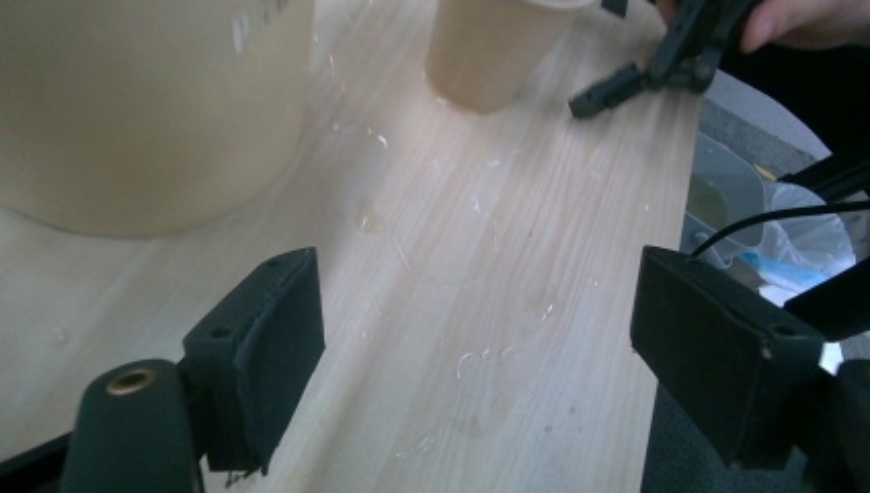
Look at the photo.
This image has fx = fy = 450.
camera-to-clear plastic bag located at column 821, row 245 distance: 925mm.
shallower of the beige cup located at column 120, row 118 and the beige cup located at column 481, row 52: The beige cup located at column 120, row 118.
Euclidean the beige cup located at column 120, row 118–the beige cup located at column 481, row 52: 151mm.
